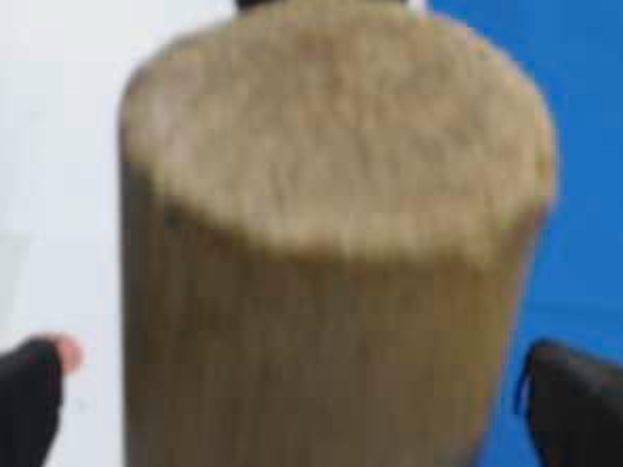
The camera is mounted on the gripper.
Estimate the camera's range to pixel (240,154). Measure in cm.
approximately 11.8 cm

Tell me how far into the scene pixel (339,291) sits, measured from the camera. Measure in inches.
approximately 4.4 in

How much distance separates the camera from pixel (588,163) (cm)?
approximately 49.6 cm

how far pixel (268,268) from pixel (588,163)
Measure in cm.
approximately 39.9 cm

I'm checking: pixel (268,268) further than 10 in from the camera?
no

